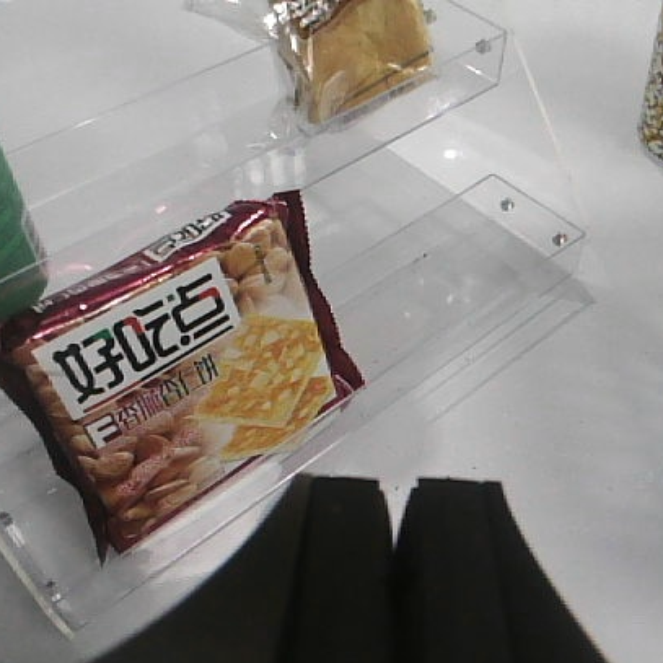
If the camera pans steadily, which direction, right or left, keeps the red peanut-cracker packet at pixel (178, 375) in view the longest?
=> left
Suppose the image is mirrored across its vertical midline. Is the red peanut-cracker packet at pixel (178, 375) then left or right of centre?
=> right
